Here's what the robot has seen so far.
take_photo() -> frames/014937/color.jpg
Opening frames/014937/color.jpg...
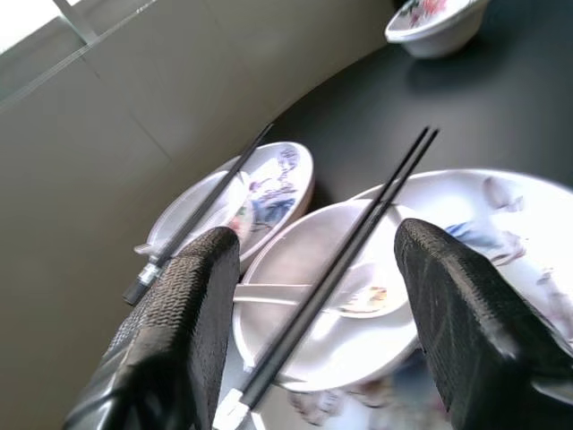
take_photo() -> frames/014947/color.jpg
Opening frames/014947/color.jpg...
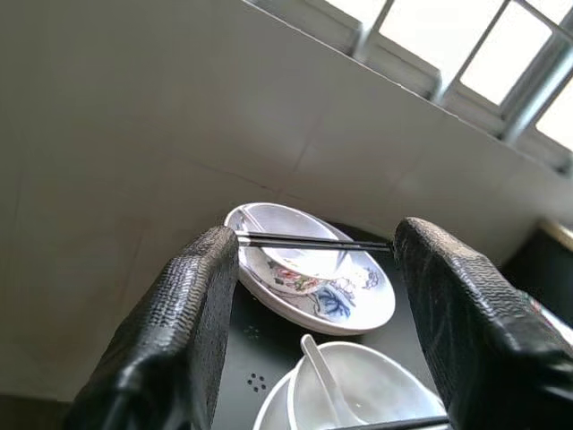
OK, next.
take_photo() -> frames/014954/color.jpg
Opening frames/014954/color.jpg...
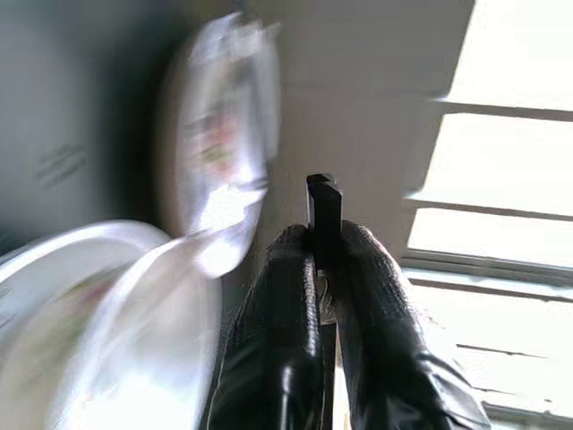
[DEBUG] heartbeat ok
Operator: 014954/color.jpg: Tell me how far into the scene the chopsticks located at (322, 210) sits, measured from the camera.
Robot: 3.2 in
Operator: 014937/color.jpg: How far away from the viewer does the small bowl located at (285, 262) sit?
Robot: 10.7 in
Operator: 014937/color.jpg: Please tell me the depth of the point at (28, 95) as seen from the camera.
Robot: 18.6 in
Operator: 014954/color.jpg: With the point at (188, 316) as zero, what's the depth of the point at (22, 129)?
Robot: -3.8 in
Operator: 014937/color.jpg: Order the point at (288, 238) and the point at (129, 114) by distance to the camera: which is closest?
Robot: the point at (288, 238)
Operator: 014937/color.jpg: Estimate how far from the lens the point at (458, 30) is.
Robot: 16.7 in
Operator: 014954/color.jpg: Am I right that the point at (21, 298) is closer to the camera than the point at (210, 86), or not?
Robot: yes
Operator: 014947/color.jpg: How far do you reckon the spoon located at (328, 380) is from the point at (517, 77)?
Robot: 27.8 in
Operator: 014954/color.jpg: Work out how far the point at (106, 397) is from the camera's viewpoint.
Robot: 6.4 in
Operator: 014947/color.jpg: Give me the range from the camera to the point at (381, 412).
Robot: 10.8 in
